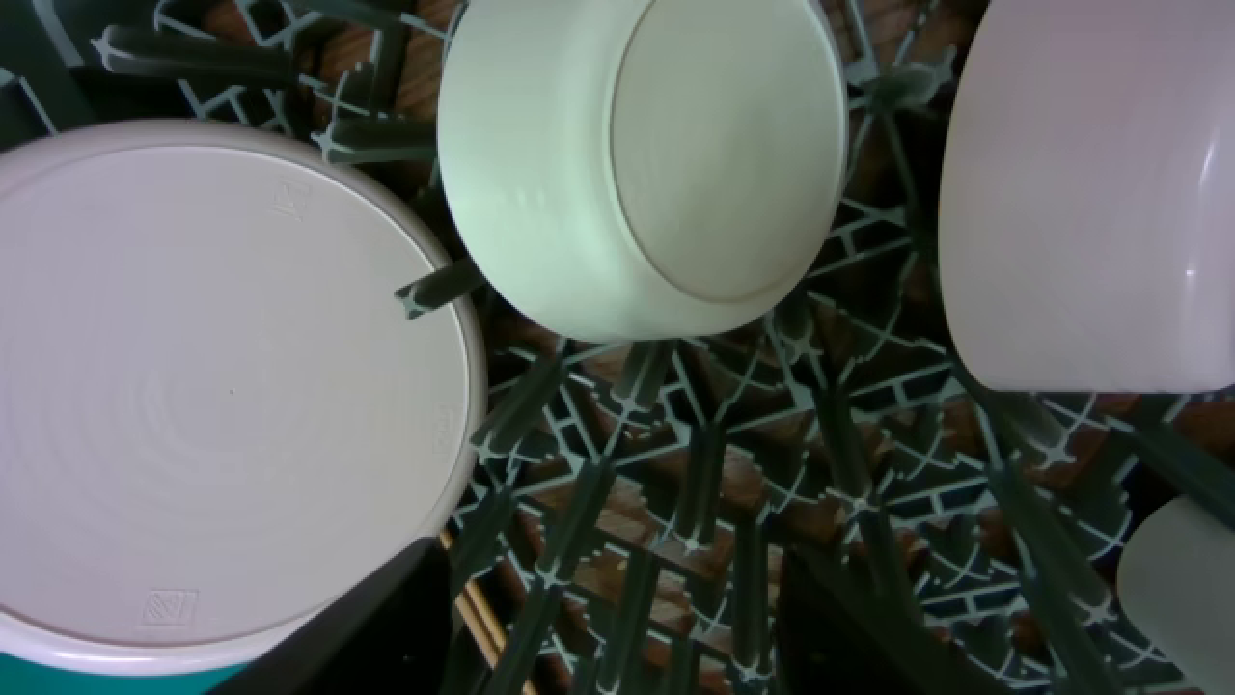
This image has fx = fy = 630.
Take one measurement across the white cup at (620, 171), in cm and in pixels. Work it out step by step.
True size: about 10.9 cm
Opposite edges: (440, 171), (844, 171)
Apparent size = 844 - 440 = 404 px
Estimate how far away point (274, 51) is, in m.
0.246
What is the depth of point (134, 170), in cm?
18.2
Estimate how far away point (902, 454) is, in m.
0.250
